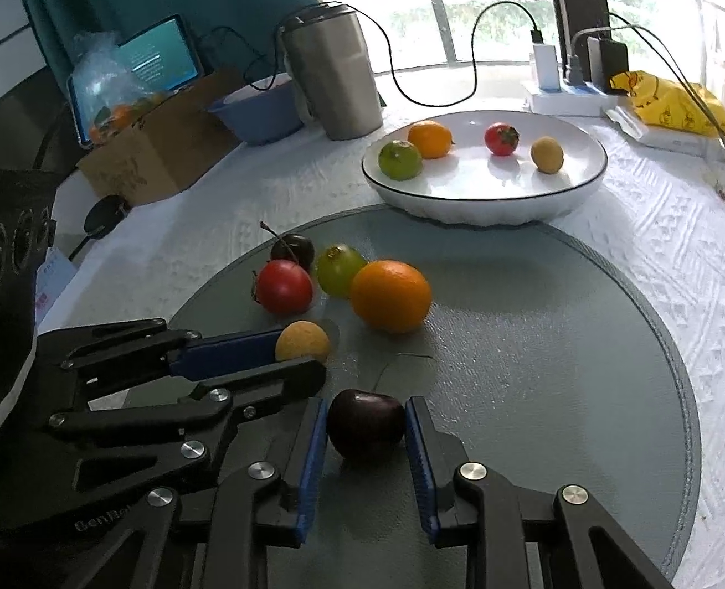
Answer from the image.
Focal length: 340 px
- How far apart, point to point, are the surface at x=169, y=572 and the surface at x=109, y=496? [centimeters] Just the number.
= 2.8
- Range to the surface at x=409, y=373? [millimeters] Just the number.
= 143
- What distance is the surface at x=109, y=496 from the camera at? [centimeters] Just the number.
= 5.6
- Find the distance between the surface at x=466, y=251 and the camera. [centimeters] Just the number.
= 18.5
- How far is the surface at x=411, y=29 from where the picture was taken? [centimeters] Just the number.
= 144.9
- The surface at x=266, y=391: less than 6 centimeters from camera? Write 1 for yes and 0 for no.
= 0
